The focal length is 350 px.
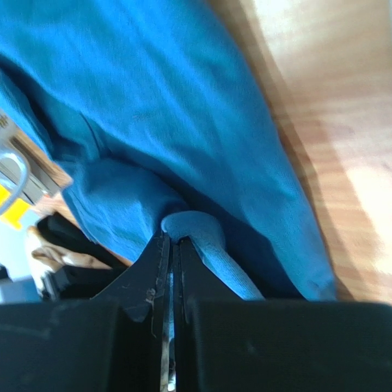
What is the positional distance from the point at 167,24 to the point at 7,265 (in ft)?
2.76

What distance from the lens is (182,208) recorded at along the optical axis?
0.546 feet

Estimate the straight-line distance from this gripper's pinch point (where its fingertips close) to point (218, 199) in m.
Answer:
0.03

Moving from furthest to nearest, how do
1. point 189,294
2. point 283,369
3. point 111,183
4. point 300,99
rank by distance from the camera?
point 111,183
point 300,99
point 189,294
point 283,369

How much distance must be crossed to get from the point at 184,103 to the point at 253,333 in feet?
0.39

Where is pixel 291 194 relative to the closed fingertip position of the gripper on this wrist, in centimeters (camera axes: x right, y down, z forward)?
(5.0, -1.7, 0.2)

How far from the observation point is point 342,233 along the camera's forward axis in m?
0.17

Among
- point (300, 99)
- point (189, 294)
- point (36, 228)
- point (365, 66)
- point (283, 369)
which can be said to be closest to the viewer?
point (283, 369)

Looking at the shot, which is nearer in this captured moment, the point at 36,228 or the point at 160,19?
the point at 160,19

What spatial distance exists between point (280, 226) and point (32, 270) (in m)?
0.59

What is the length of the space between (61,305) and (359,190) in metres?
0.13

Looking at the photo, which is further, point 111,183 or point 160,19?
point 111,183

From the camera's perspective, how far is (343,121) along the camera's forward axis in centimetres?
12.1

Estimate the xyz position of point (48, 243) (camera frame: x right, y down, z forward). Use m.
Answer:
(-0.266, 0.086, 0.615)

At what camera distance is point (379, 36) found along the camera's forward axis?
0.09m

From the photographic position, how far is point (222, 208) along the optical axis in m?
0.17

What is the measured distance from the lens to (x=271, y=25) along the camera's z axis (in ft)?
0.35

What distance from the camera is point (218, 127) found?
140 millimetres

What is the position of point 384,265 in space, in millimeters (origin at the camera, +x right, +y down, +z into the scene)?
(90, 33, 172)

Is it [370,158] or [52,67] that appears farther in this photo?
[52,67]

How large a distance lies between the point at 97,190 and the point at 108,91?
0.199ft

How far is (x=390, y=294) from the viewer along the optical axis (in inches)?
7.46

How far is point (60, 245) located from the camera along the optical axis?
608 mm

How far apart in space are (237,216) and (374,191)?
60 mm

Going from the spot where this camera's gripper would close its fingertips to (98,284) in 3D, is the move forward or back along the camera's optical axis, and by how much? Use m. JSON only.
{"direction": "forward", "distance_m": 0.149}

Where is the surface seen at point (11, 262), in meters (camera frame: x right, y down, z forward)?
(-0.439, 0.159, 0.807)

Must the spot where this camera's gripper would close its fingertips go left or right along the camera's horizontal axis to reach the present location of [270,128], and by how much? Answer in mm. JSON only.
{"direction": "right", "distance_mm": 38}
